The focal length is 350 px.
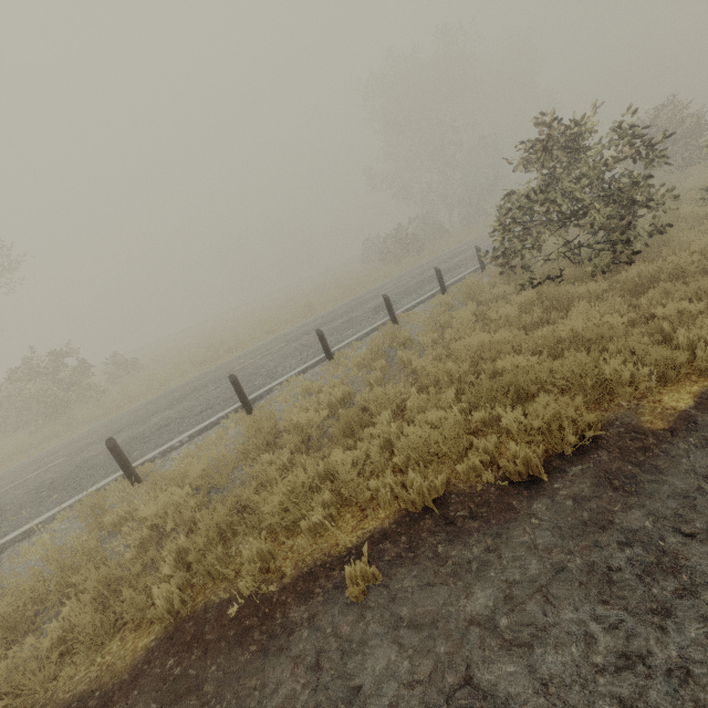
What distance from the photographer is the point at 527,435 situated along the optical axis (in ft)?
14.1

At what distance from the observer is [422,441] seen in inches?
177

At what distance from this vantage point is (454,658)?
2617mm

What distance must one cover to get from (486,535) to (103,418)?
15870mm

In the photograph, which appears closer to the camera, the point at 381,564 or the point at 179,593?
the point at 381,564

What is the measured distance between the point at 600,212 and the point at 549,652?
7.71 metres

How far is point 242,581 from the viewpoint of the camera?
398 centimetres

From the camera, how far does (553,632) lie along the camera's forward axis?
2559 millimetres

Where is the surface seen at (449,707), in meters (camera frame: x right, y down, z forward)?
(0.64, 2.37, 2.38)

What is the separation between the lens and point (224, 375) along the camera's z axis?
1225cm

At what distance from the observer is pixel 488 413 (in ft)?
15.6

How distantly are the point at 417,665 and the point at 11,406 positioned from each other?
23110 mm

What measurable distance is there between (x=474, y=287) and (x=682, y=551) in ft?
25.8

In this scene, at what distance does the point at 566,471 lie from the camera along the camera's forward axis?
376 cm

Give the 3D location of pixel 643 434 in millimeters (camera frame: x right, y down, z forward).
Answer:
(3135, 869, 3836)

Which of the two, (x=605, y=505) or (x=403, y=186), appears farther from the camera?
(x=403, y=186)

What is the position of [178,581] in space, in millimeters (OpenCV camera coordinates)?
(-1974, 2560, 3986)

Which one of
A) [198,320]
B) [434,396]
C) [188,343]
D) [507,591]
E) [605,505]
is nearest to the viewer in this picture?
[507,591]

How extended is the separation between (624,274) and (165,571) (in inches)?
349

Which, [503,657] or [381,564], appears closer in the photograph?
[503,657]

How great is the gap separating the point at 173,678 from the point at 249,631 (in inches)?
29.1

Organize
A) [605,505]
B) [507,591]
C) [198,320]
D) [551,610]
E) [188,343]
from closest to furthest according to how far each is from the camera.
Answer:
[551,610]
[507,591]
[605,505]
[188,343]
[198,320]
